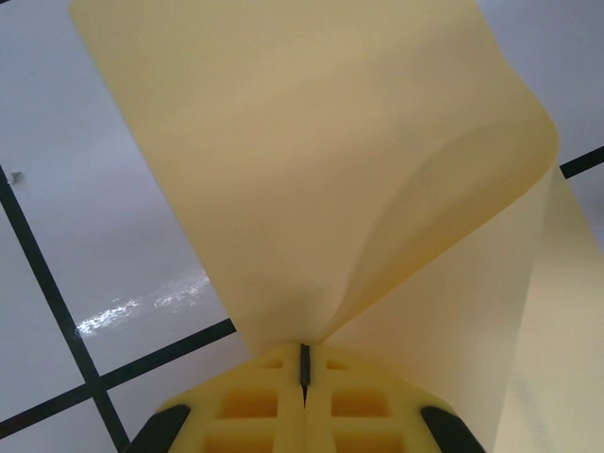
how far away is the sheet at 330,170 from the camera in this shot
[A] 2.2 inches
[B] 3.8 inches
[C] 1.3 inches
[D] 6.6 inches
[B]
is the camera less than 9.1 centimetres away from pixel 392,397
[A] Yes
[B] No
[A]
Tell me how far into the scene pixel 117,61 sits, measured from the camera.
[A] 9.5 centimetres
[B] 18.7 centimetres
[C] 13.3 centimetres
[A]
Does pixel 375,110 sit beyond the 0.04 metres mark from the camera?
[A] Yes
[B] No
[A]
